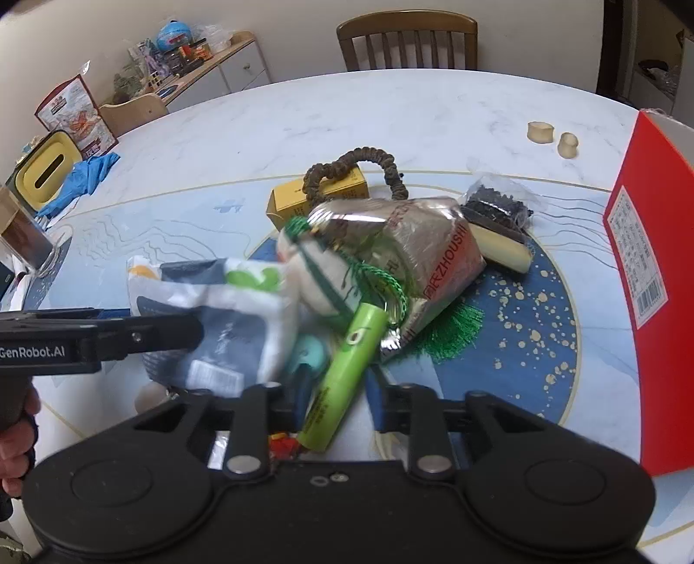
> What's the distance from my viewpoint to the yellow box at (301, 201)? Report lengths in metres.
0.227
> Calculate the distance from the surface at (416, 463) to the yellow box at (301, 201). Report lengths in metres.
0.203
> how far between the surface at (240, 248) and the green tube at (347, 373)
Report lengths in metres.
0.167
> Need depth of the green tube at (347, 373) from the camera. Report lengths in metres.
0.140
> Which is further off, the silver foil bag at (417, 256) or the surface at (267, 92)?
surface at (267, 92)
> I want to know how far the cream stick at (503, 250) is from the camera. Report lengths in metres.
0.181
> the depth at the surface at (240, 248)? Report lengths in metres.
0.261
